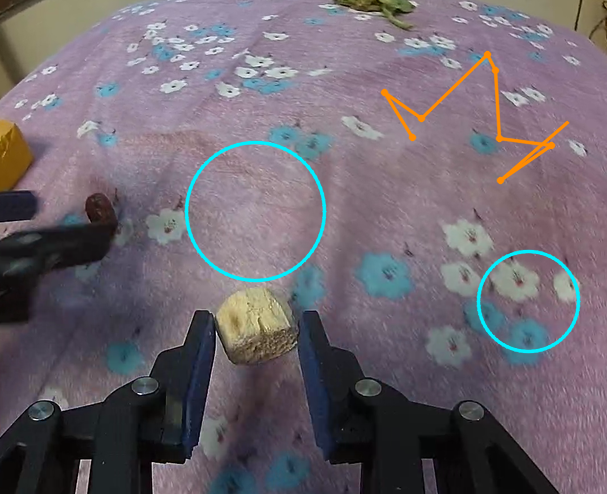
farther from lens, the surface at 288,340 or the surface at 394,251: The surface at 394,251.
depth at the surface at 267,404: 12.7 cm.
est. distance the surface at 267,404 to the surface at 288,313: 4.1 cm.
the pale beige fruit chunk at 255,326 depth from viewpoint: 10.9 cm.
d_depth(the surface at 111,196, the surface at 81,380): 6.4 cm.
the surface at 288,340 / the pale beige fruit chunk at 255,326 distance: 1.4 cm.
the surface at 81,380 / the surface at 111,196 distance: 11.7 cm.
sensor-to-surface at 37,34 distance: 112.3 cm.
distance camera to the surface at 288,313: 11.6 cm.
